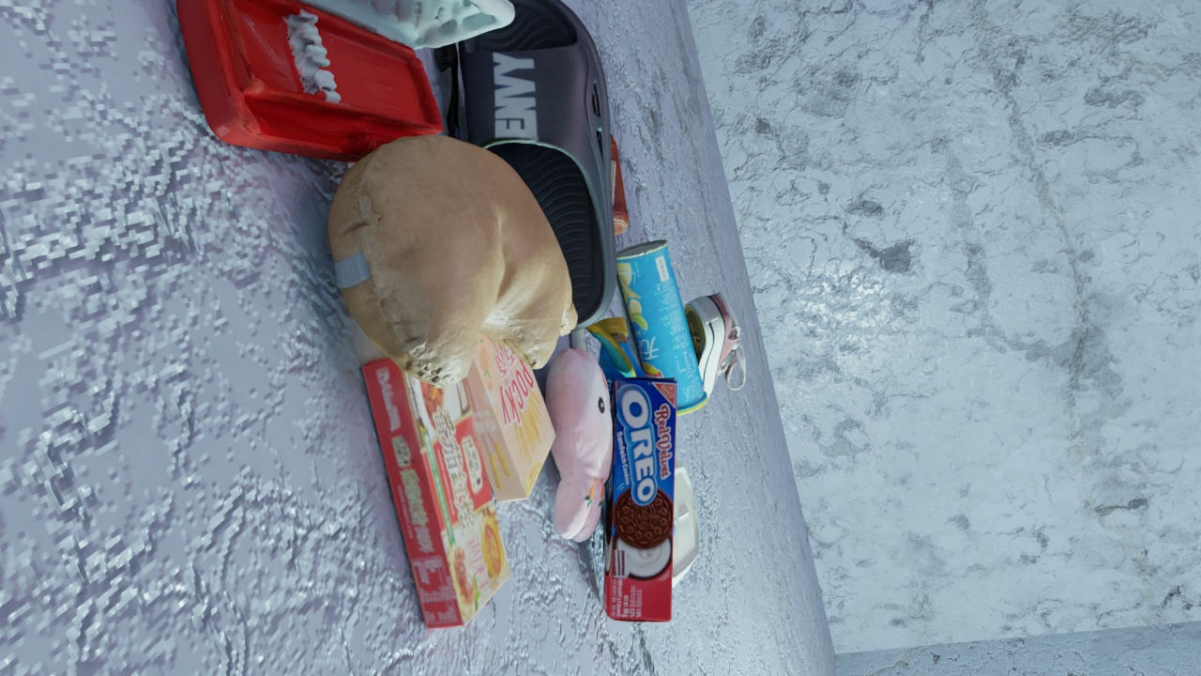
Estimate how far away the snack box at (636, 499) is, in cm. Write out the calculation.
Edge pixels: (642, 377), (638, 622)
True size parallel to the image plane ≈ 21.4 cm
Apparent size = √((642 - 638)² + (622 - 377)²) = 245 px
Focal length ≈ 860 px
Depth = focal length · true size / apparent size = 860 · 21.4 / 245 = 75.1 cm
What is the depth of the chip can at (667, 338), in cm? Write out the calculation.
Edge pixels: (637, 244), (682, 413)
True size parallel to the image plane ≈ 21.7 cm
Apparent size = √((682 - 637)² + (413 - 244)²) = 175 px
Depth = focal length · true size / apparent size = 860 · 21.7 / 175 = 106.6 cm
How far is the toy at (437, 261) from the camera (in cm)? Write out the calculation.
Edge pixels: (442, 135), (442, 387)
True size parallel to the image plane ≈ 15.0 cm
Apparent size = 387 - 135 = 252 px
Depth = focal length · true size / apparent size = 860 · 15.0 / 252 = 51.2 cm
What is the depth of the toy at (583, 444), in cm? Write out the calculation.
Edge pixels: (572, 348), (586, 539)
True size parallel to the image plane ≈ 15.8 cm
Apparent size = √((586 - 572)² + (539 - 348)²) = 192 px
Depth = focal length · true size / apparent size = 860 · 15.8 / 192 = 70.8 cm
